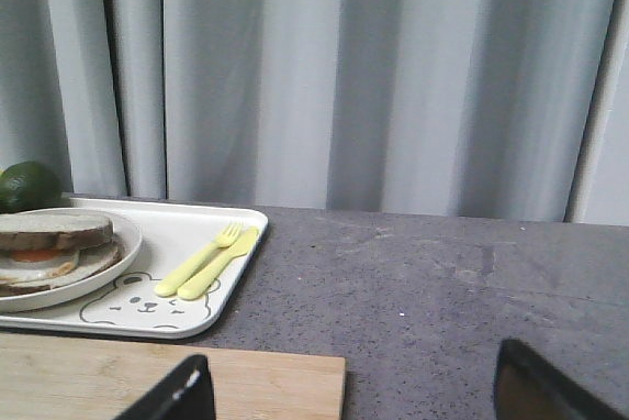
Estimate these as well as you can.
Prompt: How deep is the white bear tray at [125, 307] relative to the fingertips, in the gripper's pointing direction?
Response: Still 34.8 centimeters.

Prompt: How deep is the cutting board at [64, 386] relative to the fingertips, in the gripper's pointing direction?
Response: Still 22.1 centimeters.

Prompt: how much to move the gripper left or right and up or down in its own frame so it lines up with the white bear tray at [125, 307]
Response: It's 21.0 centimeters left and 16.3 centimeters down in the gripper's frame.

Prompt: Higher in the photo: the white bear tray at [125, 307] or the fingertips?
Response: In the photo, the white bear tray at [125, 307] appears higher than the fingertips.

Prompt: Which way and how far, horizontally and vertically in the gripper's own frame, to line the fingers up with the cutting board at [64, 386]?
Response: To line the gripper up with the cutting board at [64, 386] in its own frame, it should move 20.3 centimeters left and 15.9 centimeters down.

